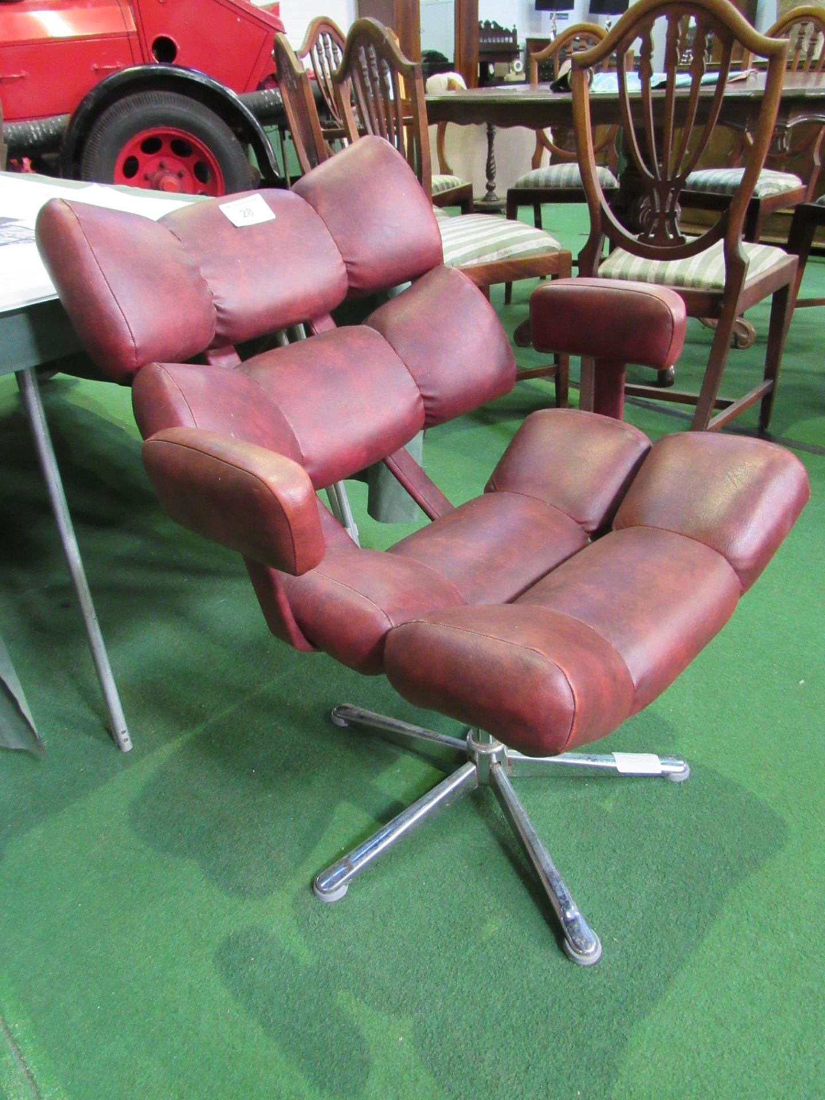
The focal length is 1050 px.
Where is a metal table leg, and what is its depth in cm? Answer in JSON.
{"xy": [73, 552], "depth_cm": 150.6}
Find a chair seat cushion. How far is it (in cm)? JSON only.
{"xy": [569, 643], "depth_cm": 106.1}
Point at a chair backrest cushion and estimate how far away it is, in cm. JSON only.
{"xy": [235, 264], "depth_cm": 134.0}
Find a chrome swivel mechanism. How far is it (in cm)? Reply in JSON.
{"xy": [491, 776], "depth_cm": 147.1}
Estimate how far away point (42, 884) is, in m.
1.405
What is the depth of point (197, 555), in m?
2.127
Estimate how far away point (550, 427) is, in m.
1.488
